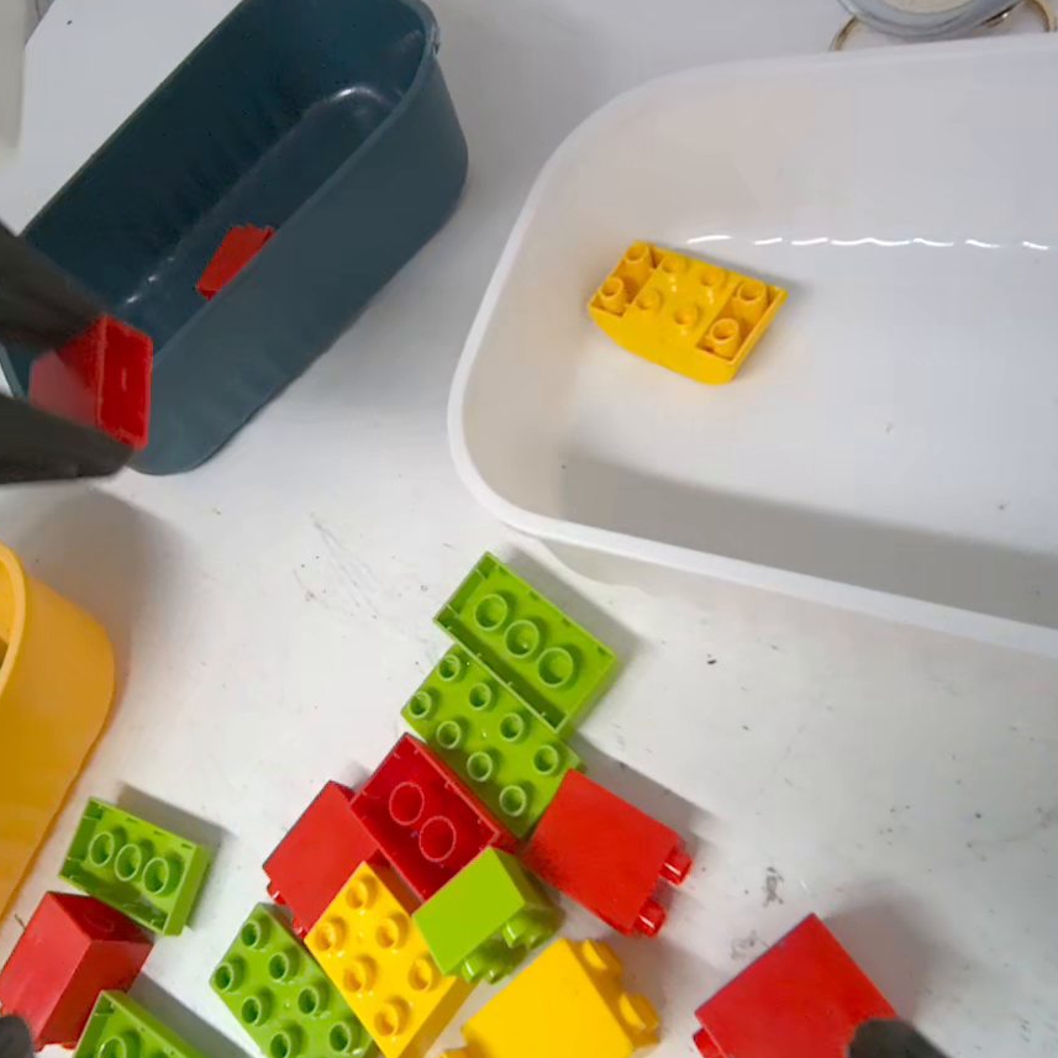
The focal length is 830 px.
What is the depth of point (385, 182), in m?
0.352
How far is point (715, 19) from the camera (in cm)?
37.1
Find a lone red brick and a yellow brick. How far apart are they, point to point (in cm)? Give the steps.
Lone red brick: pixel (794, 1025), depth ≈ 19.8 cm
Yellow brick: pixel (687, 311), depth ≈ 29.3 cm
Gap in the image plane ≈ 18.8 cm
Depth gap = 29.3 - 19.8 = 9.5 cm
Distance = √(gap in the image plane² + depth gap²) = √(18.8² + 9.5²) = 21.1 cm
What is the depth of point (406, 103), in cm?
33.5
